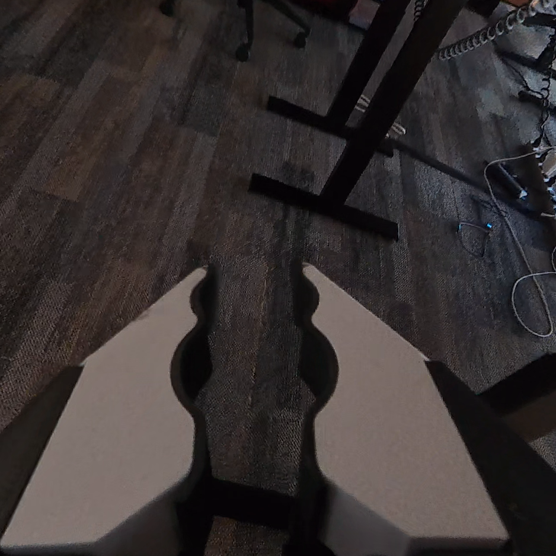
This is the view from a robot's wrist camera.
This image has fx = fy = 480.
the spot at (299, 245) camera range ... 1.577m
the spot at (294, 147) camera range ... 1.887m
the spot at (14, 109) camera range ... 1.508m
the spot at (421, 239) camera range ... 1.810m
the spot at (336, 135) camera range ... 2.025m
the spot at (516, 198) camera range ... 2.212m
